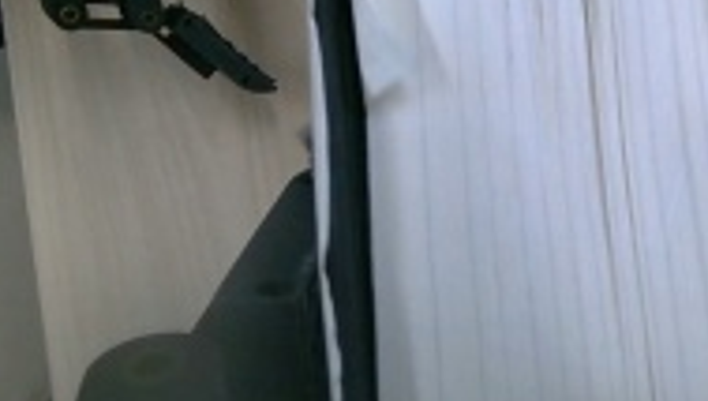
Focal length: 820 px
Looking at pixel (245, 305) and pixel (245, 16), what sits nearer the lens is pixel (245, 305).
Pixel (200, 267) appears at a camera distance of 12in.
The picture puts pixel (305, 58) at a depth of 12in.
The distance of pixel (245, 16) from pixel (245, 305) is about 10in.
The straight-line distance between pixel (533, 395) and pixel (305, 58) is 10in.
